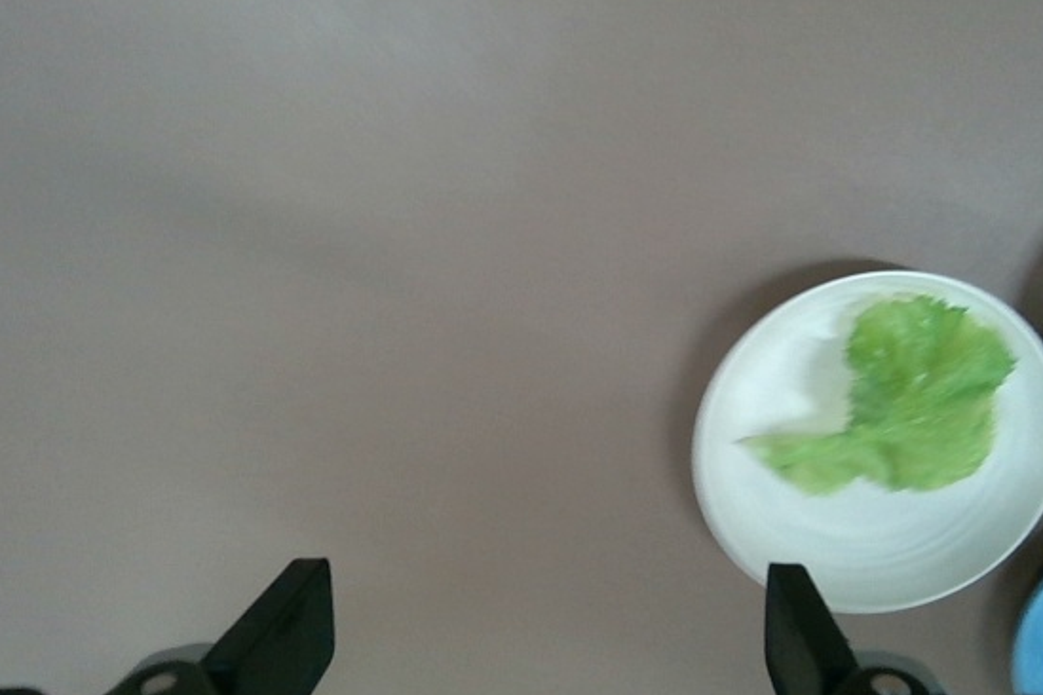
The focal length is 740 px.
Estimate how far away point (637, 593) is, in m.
0.516
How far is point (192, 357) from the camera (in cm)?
48.4
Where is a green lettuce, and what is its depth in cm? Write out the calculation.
Pixel: (928, 369)
Endpoints: (826, 492), (980, 325)
Size in the image = sqrt((980 - 826)^2 + (492 - 325)^2) = 227 px
Real size ≈ 14.1 cm
Distance = focal length * real size / size in the image = 740 * 14.1 / 227 = 46.0 cm
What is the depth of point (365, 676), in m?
0.537
